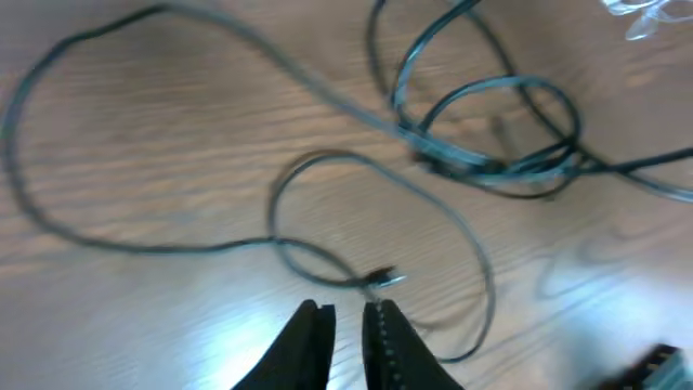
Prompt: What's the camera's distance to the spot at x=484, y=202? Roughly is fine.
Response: 41 centimeters.

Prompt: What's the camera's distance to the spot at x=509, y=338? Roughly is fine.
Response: 41 centimeters.

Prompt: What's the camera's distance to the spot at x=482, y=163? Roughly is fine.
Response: 41 centimeters.

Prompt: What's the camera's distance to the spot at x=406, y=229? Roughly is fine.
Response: 37 centimeters.

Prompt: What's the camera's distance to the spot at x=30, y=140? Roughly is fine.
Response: 25 centimeters.

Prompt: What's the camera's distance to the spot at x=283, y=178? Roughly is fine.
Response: 32 centimeters.

